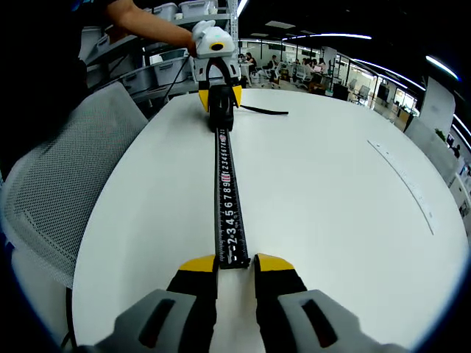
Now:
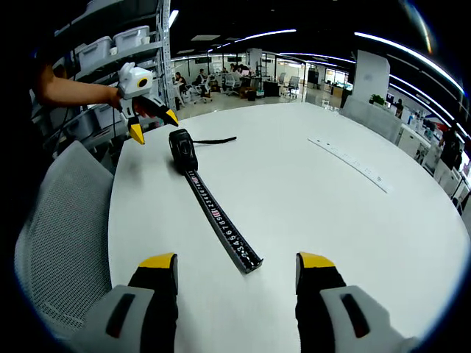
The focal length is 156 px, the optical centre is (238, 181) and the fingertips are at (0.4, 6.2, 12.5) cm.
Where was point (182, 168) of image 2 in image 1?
[214, 124]
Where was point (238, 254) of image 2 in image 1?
[223, 237]
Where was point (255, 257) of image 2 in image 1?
[243, 252]
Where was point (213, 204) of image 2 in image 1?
[228, 166]
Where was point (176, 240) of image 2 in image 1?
[170, 204]
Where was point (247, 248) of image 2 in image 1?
[240, 234]
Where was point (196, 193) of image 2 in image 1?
[216, 151]
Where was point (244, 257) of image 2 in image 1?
[229, 245]
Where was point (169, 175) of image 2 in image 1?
[201, 131]
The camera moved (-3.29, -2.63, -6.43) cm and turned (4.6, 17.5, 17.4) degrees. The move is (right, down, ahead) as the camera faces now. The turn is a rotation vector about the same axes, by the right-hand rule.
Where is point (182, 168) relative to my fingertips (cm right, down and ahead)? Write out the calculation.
In image 1: (214, 124)
Lens distortion: small
With the camera's turn undone = (214, 124) rotated by (-4.6, -17.5, -17.4) degrees = (147, 150)
Shift in x = 147 - 182 = -35 px
Pixels from centre = 147 - 238 = -91 px
Depth = (focal length × move right - pixels from centre × move ahead) / shift = (156 × (-3.29) - (-91) × (-6.43)) / (-35) = (-513.24 - 585.13) / (-35) = -1098.37 / (-35) = 31.4 cm
Right of the camera ≈ -11.9 cm
Down from the camera ≈ -2.9 cm
Offset = (right, down, depth) - fingertips = (-11.9, -2.9, 31.4) - (0.4, 6.2, 12.5) = (-12.3, -9.1, 18.9) cm
Between the fingers? no
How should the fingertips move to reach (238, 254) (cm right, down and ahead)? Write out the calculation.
In image 1: (223, 237)
Lens distortion: small
With the camera's turn undone = (223, 237) rotated by (-4.6, -17.5, -17.4) degrees = (193, 265)
Shift in x = 193 - 238 = -45 px
Pixels from centre = 193 - 238 = -45 px
Depth = (focal length × move right - pixels from centre × move ahead) / shift = (156 × (-3.29) - (-45) × (-6.43)) / (-45) = (-513.24 - 289.35) / (-45) = -802.59 / (-45) = 17.8 cm
Right of the camera ≈ -0.1 cm
Down from the camera ≈ 9.0 cm
Offset = (right, down, depth) - fingertips = (-0.1, 9.0, 17.8) - (0.4, 6.2, 12.5) = (-0.5, 2.8, 5.3) cm
Between the fingers? no
